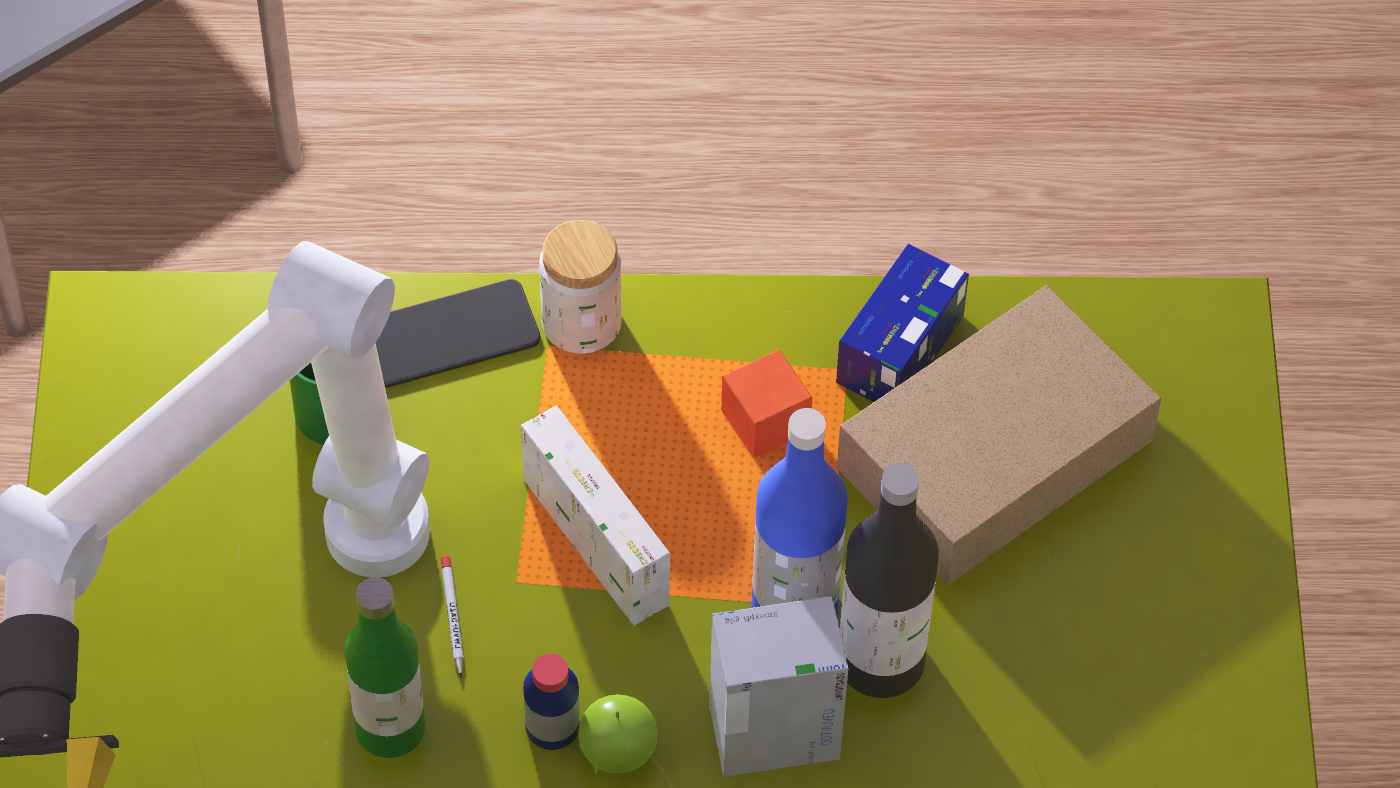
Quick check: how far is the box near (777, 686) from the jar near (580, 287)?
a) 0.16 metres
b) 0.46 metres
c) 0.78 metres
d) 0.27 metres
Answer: b) 0.46 metres
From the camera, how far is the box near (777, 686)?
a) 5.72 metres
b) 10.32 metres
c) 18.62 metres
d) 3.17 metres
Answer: d) 3.17 metres
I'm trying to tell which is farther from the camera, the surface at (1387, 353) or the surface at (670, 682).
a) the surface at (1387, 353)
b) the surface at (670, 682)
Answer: a) the surface at (1387, 353)
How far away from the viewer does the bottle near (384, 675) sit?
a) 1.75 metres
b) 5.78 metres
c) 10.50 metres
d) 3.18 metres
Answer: d) 3.18 metres
